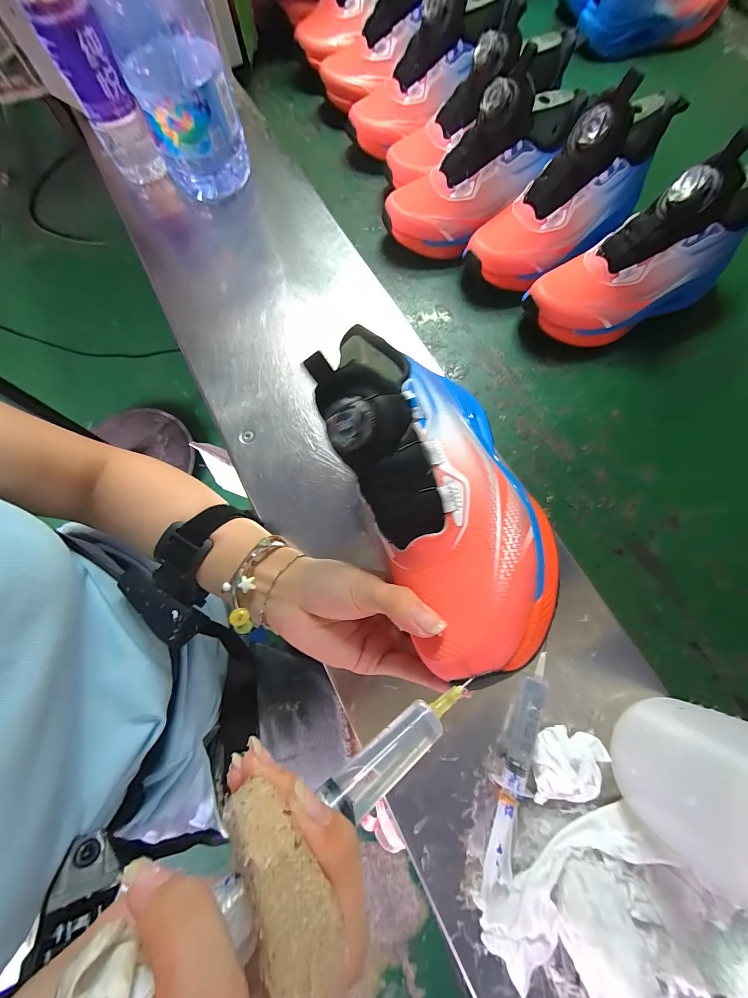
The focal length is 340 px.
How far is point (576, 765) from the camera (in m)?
0.242
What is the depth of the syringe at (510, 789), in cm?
25.4
